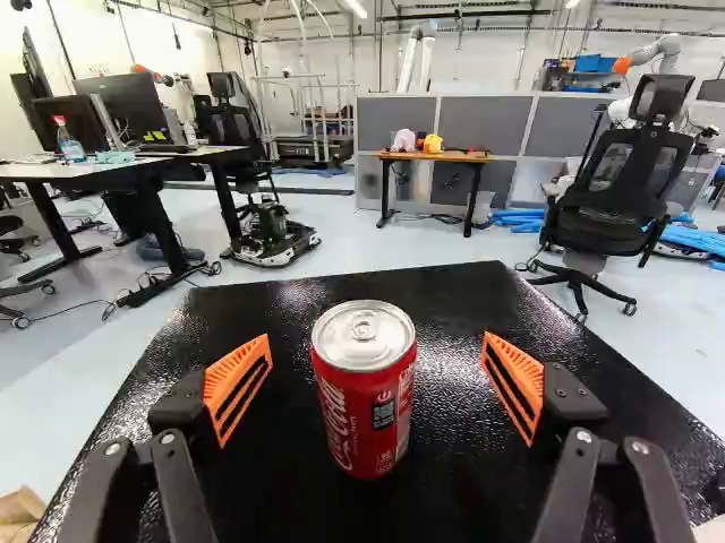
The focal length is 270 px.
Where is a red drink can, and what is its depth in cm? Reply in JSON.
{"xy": [366, 389], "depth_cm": 12.9}
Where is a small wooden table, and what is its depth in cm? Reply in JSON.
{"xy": [436, 155], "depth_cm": 231.3}
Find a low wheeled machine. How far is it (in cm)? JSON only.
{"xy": [270, 234], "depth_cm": 210.6}
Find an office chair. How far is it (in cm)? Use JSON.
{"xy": [612, 186], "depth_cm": 131.7}
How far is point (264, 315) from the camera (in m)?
0.318
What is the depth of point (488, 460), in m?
0.187
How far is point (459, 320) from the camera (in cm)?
31.5
